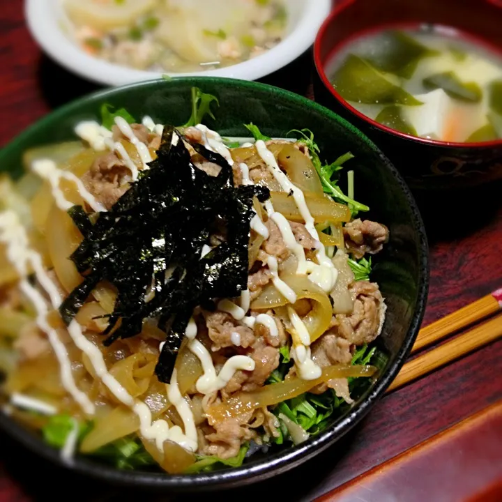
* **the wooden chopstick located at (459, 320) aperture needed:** 8 mm
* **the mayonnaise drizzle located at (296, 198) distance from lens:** 297 mm
